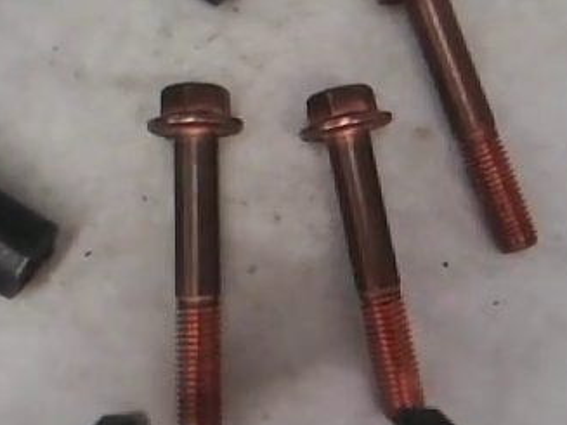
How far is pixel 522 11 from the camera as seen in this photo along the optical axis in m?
0.223

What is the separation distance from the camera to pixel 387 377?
0.630ft

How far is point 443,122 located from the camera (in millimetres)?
213

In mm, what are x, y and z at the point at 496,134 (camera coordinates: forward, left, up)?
(207, -51, 19)

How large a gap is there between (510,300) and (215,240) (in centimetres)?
7.4

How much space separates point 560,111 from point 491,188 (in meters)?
0.033

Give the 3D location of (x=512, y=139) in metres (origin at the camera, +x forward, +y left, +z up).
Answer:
(0.216, -0.057, 0.018)

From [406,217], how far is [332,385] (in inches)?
1.73

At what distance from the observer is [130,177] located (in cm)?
19.4

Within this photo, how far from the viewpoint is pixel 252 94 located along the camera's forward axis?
0.668ft

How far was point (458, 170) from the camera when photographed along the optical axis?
21.1cm

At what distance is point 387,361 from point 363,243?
27 mm

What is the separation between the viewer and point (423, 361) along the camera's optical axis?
0.201 meters

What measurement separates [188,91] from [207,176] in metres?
0.019

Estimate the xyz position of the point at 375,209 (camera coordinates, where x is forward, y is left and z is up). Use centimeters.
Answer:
(19.6, -2.1, 0.1)

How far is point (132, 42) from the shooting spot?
0.655 ft

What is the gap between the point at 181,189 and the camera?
190mm

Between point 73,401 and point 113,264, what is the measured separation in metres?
0.031
